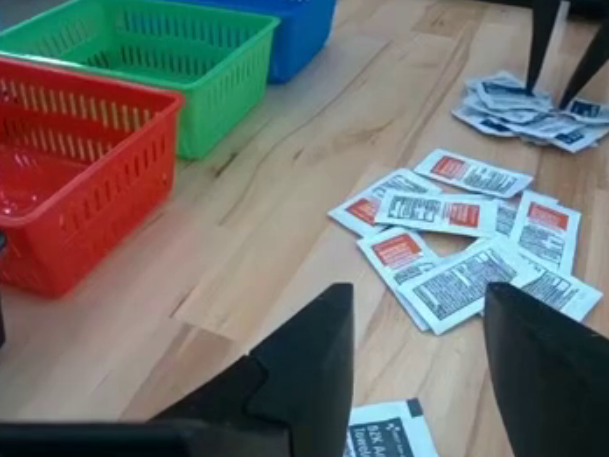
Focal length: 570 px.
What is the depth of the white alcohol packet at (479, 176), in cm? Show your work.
True size ~ 6.2 cm
Opposite edges: (423, 160), (522, 189)
Size in the image = sqrt((522 - 423)**2 + (189 - 160)**2) = 103 px
Depth = focal length * true size / size in the image = 570 * 6.2 / 103 = 34.3 cm
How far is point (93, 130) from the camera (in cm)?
31.9
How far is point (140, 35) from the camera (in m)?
0.42
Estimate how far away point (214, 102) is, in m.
0.33
